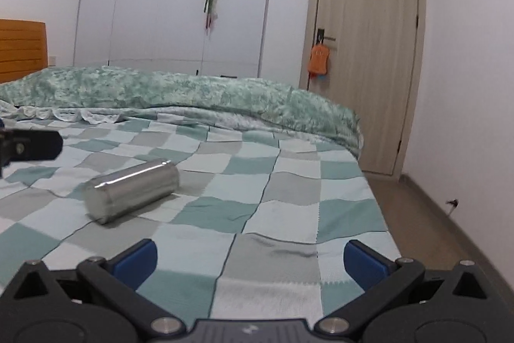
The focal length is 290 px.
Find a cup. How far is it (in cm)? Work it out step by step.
Location: (131, 190)
Edges: (123, 169), (140, 208)
Size in the image = √((140 - 123)² + (208 - 169)²) = 43 px
Physical size ≈ 6.0 cm
Depth = focal length · physical size / size in the image = 290 · 6.0 / 43 = 40.5 cm
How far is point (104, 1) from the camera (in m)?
1.928
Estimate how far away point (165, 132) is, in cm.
78.5
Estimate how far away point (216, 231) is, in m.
0.352
